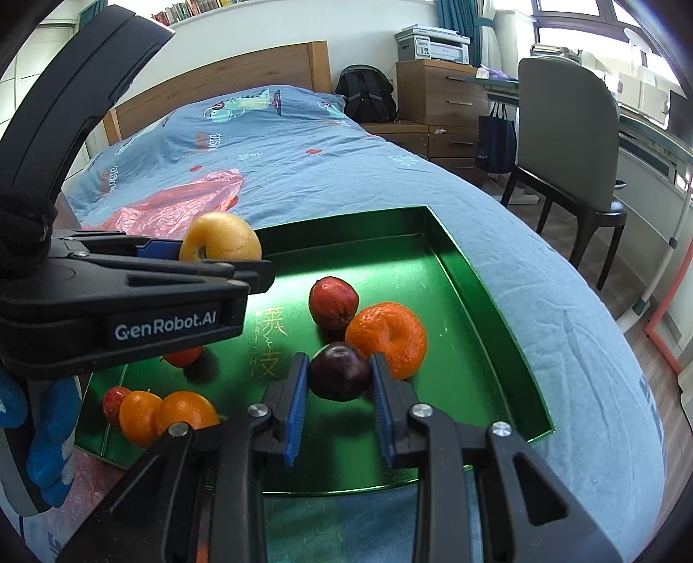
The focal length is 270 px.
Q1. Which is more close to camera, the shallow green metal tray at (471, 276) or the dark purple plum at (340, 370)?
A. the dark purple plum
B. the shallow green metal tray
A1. A

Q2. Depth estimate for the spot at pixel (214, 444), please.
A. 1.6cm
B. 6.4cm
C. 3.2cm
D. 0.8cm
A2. B

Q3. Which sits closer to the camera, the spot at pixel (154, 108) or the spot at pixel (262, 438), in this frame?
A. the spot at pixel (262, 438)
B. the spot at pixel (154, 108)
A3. A

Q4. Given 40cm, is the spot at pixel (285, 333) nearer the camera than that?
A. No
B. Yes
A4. B

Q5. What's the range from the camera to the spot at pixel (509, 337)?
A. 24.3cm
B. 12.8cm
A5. B

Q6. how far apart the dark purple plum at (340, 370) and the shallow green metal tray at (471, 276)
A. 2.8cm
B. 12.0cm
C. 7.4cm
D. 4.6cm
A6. B

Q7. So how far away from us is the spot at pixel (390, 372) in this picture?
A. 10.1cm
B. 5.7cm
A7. A

